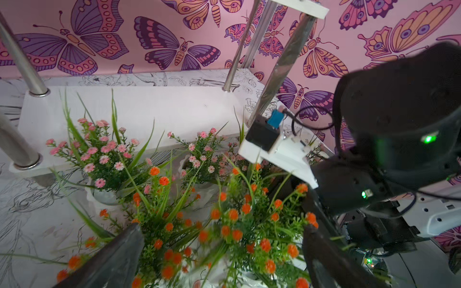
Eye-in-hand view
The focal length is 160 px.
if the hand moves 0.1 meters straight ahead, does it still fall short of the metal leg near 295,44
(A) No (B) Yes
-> (B) Yes
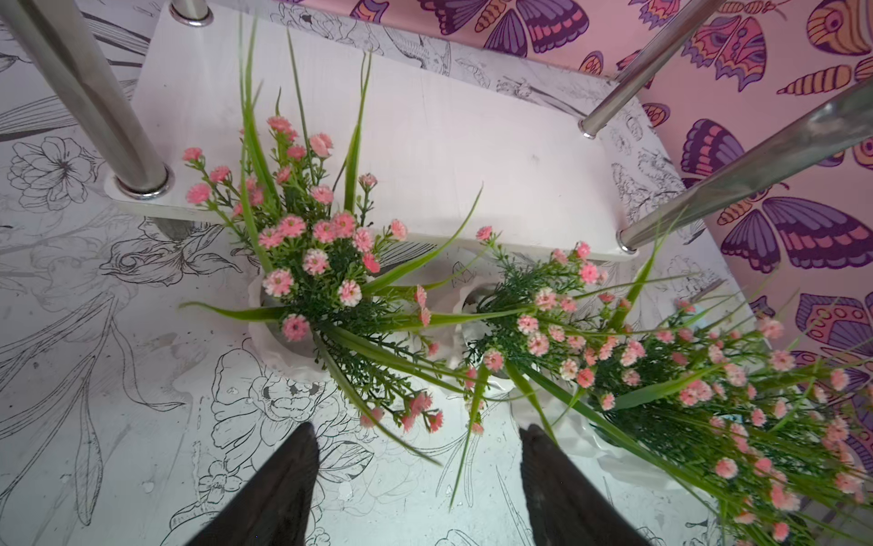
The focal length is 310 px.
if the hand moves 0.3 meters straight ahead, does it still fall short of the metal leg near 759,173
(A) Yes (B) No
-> (B) No
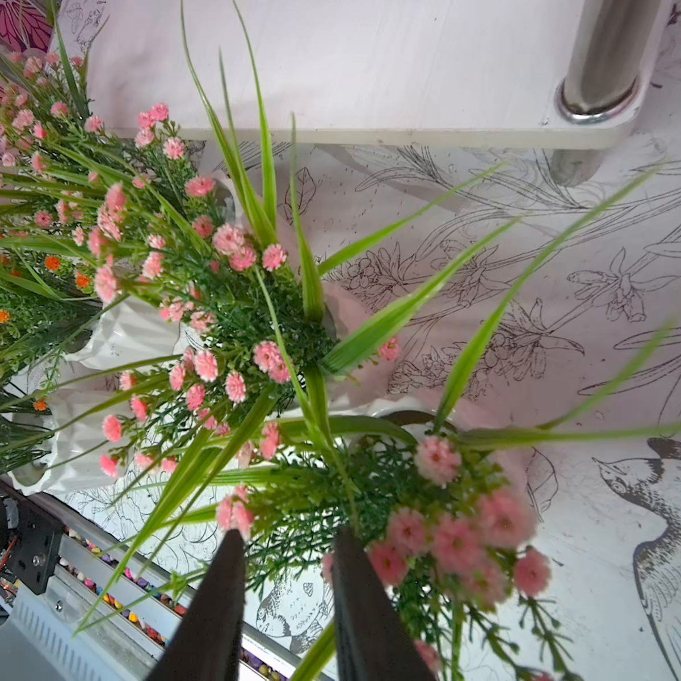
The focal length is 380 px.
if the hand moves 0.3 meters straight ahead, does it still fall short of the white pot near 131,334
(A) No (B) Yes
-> (A) No
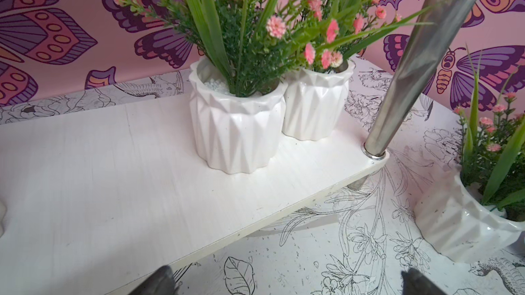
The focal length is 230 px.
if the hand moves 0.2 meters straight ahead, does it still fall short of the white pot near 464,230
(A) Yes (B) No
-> (B) No
